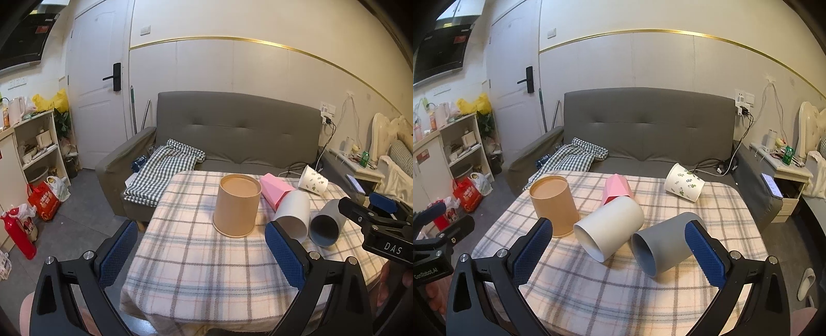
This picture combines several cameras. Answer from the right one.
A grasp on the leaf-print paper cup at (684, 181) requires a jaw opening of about 6 centimetres.
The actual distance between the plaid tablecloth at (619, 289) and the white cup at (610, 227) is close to 10 centimetres.
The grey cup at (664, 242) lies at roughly 18 centimetres from the camera.
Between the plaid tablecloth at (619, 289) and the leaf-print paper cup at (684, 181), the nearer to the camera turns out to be the plaid tablecloth.
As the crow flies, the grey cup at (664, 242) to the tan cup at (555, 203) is 17 centimetres.
